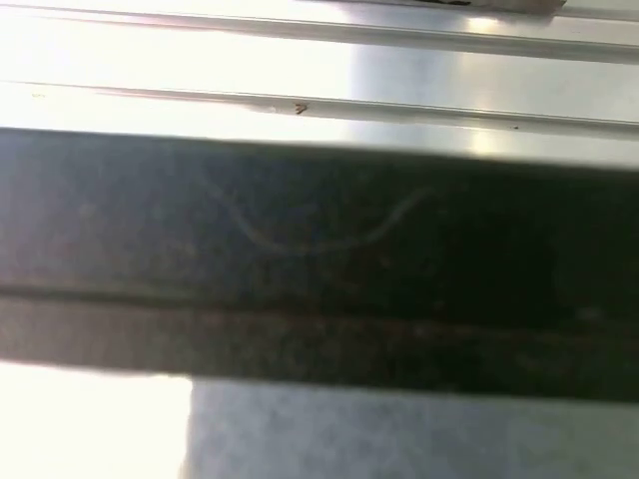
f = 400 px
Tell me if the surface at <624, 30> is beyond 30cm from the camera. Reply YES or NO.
NO
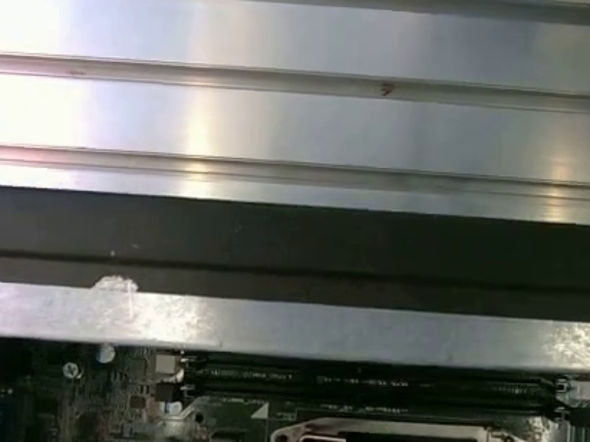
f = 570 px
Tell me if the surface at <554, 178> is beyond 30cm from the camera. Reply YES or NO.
NO
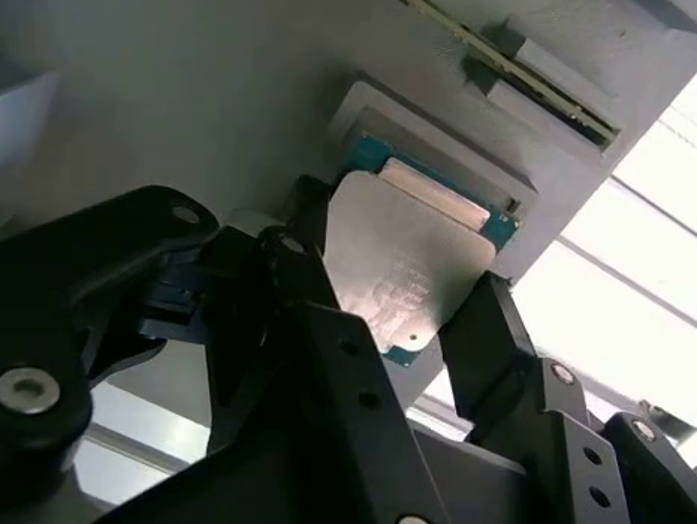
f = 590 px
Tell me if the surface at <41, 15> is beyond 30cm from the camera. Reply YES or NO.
NO
